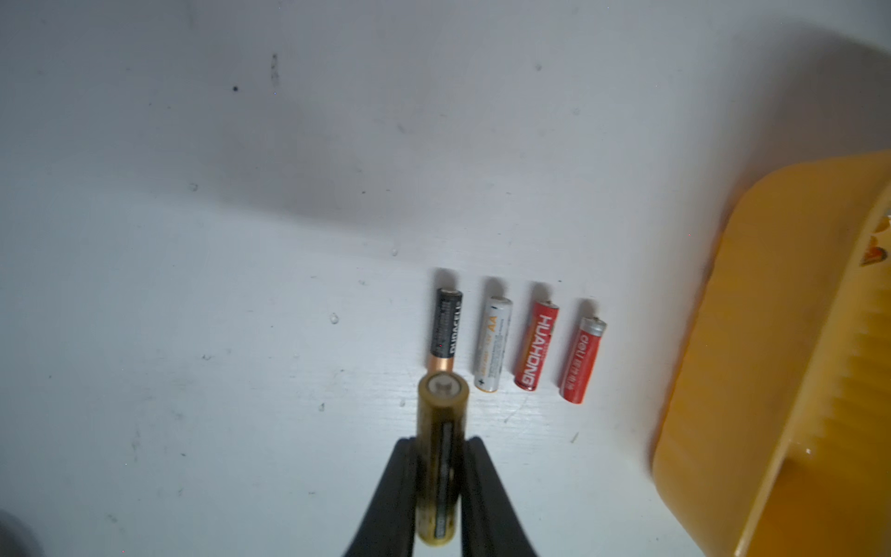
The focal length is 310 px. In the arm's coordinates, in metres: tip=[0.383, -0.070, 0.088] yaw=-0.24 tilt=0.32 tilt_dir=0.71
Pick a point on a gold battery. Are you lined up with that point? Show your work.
Gold battery: pixel (442, 420)
Where the gripper would land: (442, 450)
Gap right in the picture: about -0.003 m
Gap up in the picture: about 0.019 m
Picture right, in the arm's axes = (cos(yaw), sin(yaw)) = (cos(-0.24), sin(-0.24)) = (0.971, -0.238)
Picture up, in the arm's axes = (-sin(yaw), cos(yaw)) = (0.238, 0.971)
Move = gap right * picture right + gap up * picture up = -0.003 * (0.971, -0.238) + 0.019 * (0.238, 0.971) = (0.002, 0.019) m
New position = tip + move = (0.383, -0.070) + (0.002, 0.019) = (0.385, -0.051) m
Length of the move = sqrt(0.002^2 + 0.019^2) = 0.019 m
Lined up (within 0.02 m)? 0.019 < 0.02, so yes
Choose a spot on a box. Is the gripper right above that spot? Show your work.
Box: pixel (771, 337)
Where the gripper would land: (442, 450)
Gap right in the picture: about 0.174 m
Gap up in the picture: about 0.007 m
Picture right, in the arm's axes = (cos(yaw), sin(yaw)) = (cos(-0.24), sin(-0.24)) = (0.971, -0.238)
Picture up, in the arm's axes = (-sin(yaw), cos(yaw)) = (0.238, 0.971)
Move = gap right * picture right + gap up * picture up = 0.174 * (0.971, -0.238) + 0.007 * (0.238, 0.971) = (0.171, -0.035) m
New position = tip + move = (0.383, -0.070) + (0.171, -0.035) = (0.554, -0.105) m
Length of the move = sqrt(0.171^2 + (-0.035)^2) = 0.175 m
Lined up (within 0.02 m)? 0.175 >= 0.02, so no
